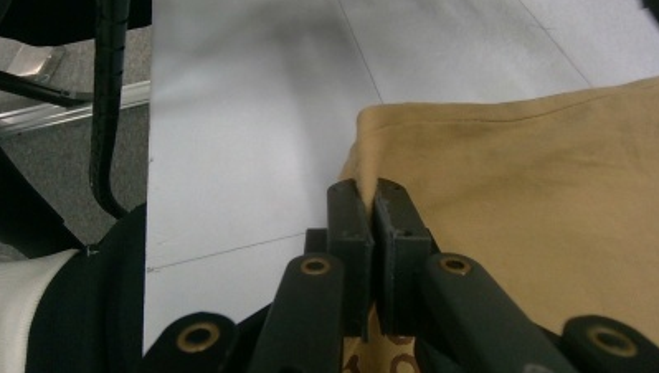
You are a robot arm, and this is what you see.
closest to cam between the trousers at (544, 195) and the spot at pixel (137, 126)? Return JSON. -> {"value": "trousers at (544, 195)"}
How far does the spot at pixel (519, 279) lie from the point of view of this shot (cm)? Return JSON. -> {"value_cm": 9.8}
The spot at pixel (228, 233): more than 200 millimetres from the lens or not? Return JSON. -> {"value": false}
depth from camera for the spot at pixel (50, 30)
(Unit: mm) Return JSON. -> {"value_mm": 918}
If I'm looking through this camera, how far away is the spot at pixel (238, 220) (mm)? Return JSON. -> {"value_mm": 140}
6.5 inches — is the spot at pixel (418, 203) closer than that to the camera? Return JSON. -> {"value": true}
